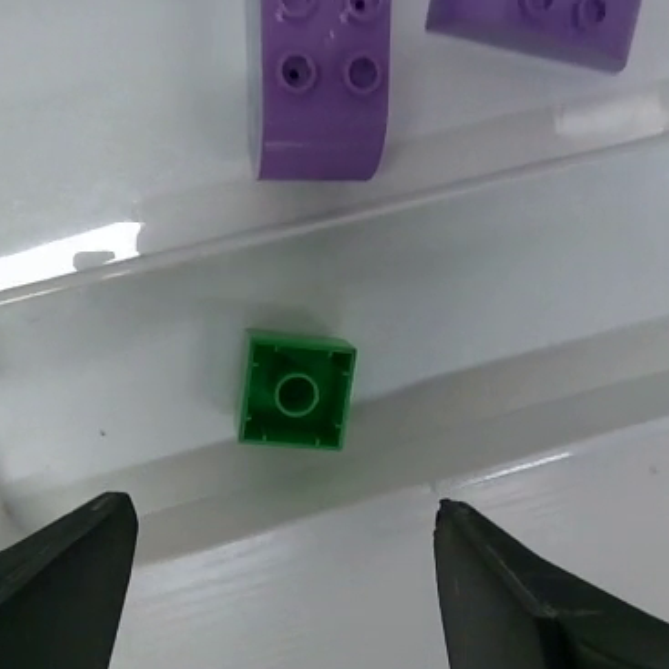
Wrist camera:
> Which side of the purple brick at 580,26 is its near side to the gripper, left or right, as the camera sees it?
left
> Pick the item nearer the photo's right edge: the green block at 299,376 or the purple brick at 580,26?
the purple brick
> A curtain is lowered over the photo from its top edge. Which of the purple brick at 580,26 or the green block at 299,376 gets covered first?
the purple brick
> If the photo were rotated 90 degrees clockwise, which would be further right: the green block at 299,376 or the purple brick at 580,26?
the purple brick
